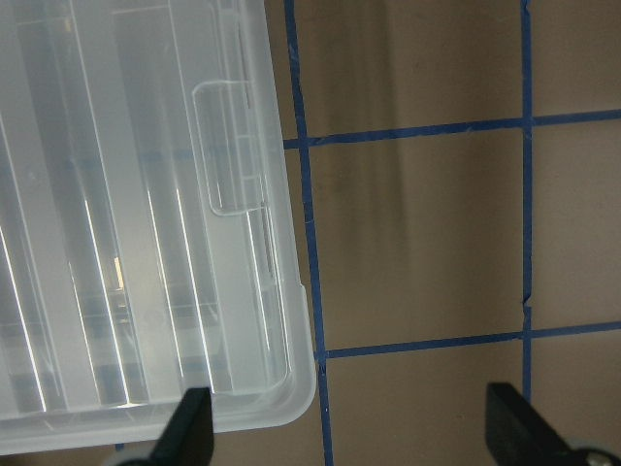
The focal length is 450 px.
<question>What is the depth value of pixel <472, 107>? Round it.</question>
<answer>0.47 m.</answer>
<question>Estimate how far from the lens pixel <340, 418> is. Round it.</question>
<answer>0.53 m.</answer>
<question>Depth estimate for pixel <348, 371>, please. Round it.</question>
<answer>0.52 m.</answer>
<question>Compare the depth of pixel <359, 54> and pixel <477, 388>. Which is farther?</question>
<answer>Pixel <477, 388>.</answer>
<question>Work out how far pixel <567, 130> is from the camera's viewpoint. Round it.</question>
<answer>0.48 m.</answer>
